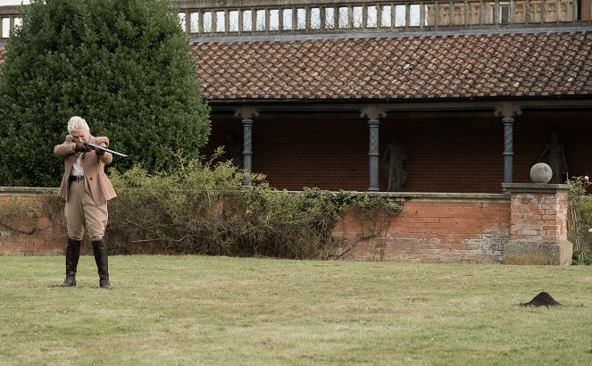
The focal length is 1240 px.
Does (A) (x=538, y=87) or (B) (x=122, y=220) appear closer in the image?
(B) (x=122, y=220)

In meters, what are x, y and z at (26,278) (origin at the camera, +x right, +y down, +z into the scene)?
(-2.76, 0.98, 12.66)

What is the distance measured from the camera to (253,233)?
1716 centimetres

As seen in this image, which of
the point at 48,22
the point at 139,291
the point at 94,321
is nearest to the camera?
the point at 94,321

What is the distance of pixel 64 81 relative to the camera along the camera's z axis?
19.8 m

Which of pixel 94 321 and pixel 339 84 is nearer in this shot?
pixel 94 321

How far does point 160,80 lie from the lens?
1995cm

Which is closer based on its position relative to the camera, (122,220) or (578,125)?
(122,220)

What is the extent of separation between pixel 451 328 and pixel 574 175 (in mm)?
16387

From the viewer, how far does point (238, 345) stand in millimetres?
8250

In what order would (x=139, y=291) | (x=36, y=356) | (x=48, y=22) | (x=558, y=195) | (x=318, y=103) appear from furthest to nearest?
(x=318, y=103) → (x=48, y=22) → (x=558, y=195) → (x=139, y=291) → (x=36, y=356)

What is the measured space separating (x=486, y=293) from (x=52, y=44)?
1091cm

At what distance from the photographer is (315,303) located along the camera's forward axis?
10594 mm

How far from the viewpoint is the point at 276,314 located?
9.83 m

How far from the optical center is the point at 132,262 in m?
15.5

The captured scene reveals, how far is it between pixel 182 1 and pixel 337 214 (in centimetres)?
1064

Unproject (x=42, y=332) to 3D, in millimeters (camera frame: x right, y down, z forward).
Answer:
(-1792, 1057, 8734)

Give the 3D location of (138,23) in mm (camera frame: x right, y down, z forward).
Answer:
(-2594, -2631, 20406)

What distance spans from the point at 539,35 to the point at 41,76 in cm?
1069

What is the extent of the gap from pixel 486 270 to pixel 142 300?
210 inches

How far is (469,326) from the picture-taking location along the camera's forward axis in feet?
30.0

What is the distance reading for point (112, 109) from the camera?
1973 centimetres

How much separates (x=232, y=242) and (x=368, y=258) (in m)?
1.94
